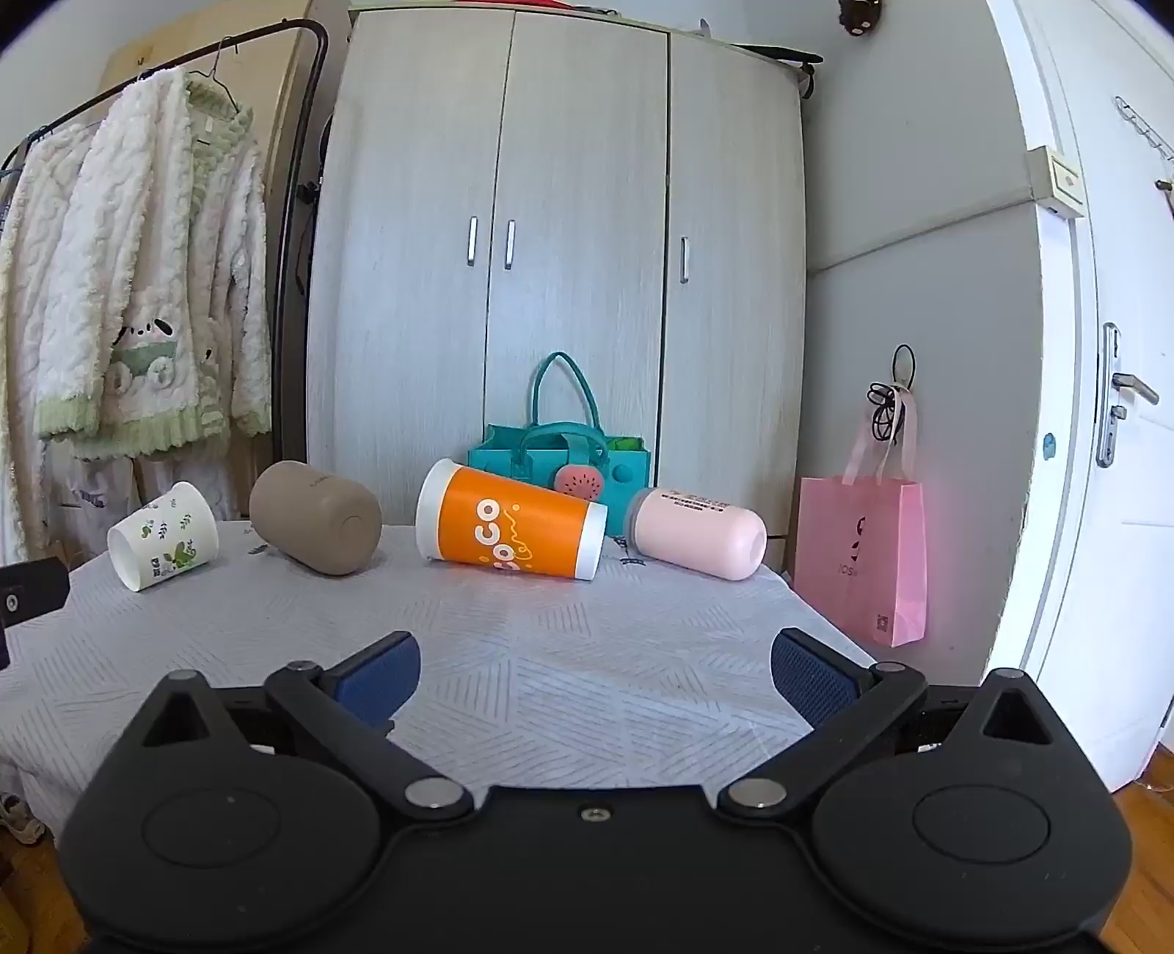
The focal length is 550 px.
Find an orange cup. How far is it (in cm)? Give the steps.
Position in the image: (478, 518)
Endpoints: (418, 505), (603, 534)
Apparent span = √((603 − 418)² + (534 − 505)²) = 187 px
Physical span ≈ 13.8 cm
Depth = focal length × physical span / apparent span = 550 × 13.8 / 187 = 40.6 cm
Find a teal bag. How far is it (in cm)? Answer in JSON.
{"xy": [527, 455], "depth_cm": 84.0}
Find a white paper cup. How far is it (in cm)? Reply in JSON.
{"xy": [169, 538], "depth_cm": 31.3}
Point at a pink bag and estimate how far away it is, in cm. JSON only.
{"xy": [862, 531], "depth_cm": 85.5}
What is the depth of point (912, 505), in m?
0.74
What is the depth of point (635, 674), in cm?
28.1
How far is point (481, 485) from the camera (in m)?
0.40
